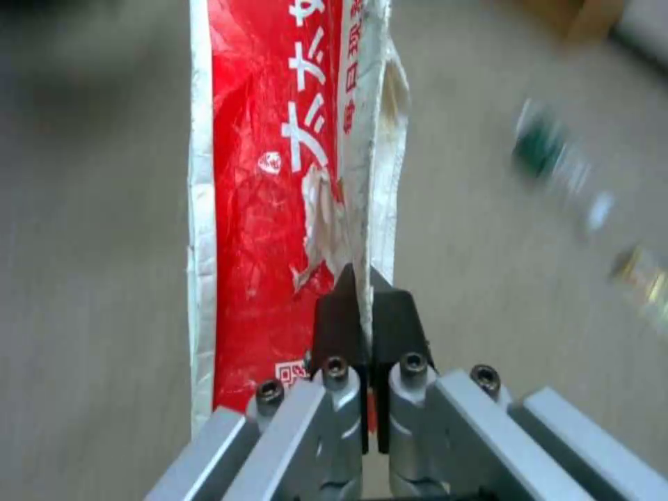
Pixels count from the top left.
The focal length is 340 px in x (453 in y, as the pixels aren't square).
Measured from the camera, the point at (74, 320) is 26.3 centimeters away.
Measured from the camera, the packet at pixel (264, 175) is 15.3 centimeters away.
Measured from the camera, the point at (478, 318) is 36.9 centimeters away.
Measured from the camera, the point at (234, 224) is 14.8 centimeters away.
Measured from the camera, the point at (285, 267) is 15.0 centimeters away.
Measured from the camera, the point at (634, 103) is 83.6 centimeters away.
